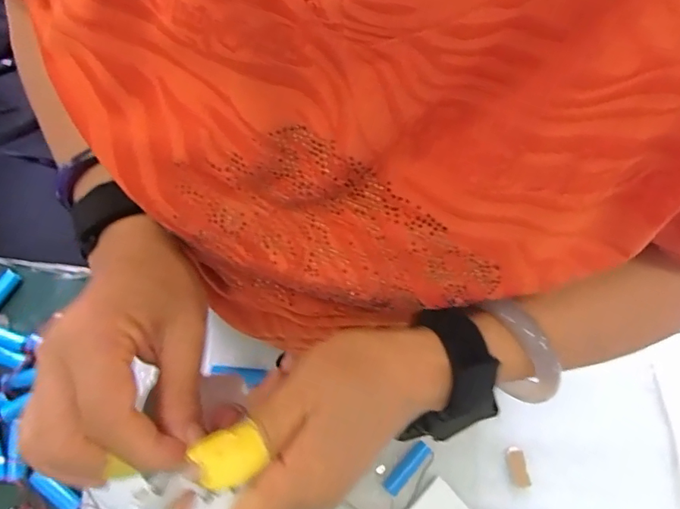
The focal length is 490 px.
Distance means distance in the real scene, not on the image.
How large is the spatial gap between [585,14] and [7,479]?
0.52 meters

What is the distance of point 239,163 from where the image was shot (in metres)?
0.22

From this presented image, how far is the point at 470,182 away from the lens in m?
0.18

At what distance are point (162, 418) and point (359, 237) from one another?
121 millimetres

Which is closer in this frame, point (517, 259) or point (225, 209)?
point (517, 259)

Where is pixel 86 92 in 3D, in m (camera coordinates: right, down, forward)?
(-0.109, -0.070, 0.214)

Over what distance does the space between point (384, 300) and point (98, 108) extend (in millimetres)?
155

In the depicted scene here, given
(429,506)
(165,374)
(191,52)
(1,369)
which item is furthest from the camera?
(1,369)

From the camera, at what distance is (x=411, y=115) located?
17.3 centimetres

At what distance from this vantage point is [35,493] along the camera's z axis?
0.43 metres

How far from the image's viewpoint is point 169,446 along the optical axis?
21.9 cm

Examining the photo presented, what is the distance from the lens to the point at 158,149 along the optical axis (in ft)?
0.72

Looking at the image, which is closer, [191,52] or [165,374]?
[191,52]

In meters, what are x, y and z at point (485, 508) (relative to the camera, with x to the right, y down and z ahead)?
(0.123, 0.212, 0.418)

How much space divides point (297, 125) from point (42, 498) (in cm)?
40.7

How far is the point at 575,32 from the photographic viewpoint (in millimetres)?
140

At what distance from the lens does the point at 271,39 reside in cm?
17.5

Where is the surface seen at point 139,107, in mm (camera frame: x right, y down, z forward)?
(-86, -64, 213)

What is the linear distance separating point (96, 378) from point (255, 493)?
0.08m

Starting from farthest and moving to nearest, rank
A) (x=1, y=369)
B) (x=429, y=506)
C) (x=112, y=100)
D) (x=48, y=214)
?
(x=48, y=214) > (x=1, y=369) > (x=429, y=506) > (x=112, y=100)

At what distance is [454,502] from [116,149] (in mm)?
376

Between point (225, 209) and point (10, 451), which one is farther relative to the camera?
point (10, 451)

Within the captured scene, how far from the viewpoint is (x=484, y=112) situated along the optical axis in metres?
0.17
